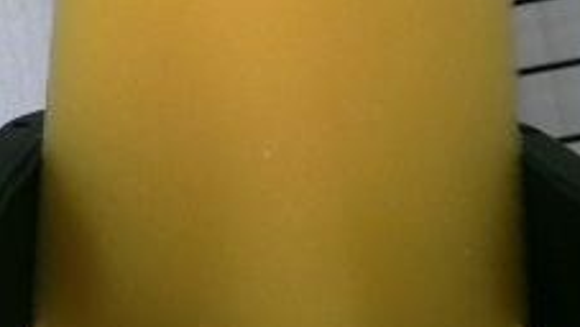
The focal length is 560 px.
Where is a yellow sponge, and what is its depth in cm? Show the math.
Position in the image: (279, 210)
Edges: (47, 108), (512, 108)
Apparent size = 512 - 47 = 465 px
Physical size ≈ 6.6 cm
Distance from the camera = focal length * physical size / apparent size = 560 * 6.6 / 465 = 7.9 cm
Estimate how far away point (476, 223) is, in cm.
7.7
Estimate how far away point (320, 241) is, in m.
0.076
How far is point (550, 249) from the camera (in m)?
0.074
